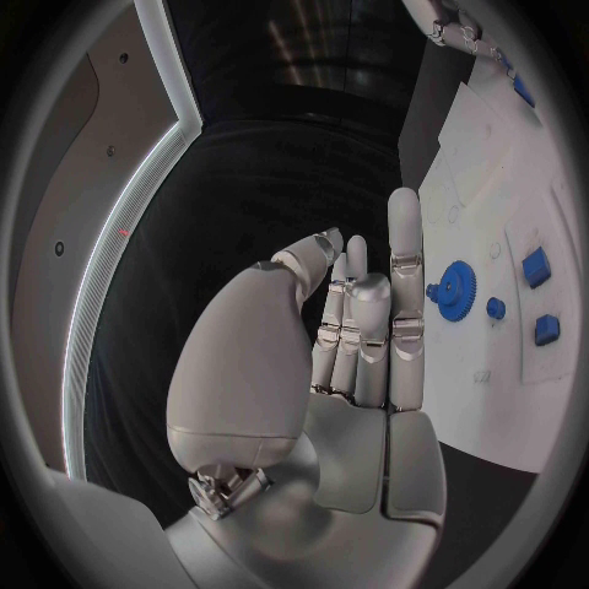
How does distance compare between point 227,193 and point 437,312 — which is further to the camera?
point 227,193

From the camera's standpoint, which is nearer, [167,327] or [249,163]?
[167,327]

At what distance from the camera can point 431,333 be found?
20.6 cm

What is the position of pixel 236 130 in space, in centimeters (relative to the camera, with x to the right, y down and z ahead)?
(-39.2, -85.3, 83.3)

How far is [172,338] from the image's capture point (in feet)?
1.734

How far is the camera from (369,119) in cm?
64.3

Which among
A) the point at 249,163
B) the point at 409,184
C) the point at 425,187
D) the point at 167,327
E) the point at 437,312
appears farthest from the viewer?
the point at 249,163

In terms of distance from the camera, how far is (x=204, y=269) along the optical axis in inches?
22.91

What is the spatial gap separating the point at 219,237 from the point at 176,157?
0.940 metres

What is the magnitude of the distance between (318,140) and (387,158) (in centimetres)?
34.6

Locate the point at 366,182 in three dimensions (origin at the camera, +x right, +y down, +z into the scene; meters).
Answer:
(0.288, -0.382, 0.604)

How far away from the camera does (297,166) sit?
26.04 inches

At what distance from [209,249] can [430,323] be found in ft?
2.311

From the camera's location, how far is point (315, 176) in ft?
2.086

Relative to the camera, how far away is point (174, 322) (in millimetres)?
544

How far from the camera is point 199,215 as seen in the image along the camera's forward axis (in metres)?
0.666

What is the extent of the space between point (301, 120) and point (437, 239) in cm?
91.6

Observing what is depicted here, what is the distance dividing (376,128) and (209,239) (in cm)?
93.5

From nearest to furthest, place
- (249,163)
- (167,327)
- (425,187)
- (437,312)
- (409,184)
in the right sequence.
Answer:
(437,312)
(425,187)
(409,184)
(167,327)
(249,163)

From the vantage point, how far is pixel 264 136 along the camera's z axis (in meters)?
0.757

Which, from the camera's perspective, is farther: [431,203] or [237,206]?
[237,206]

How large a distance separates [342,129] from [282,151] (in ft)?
1.159

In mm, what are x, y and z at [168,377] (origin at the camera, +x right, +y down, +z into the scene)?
(-482, 243, 491)
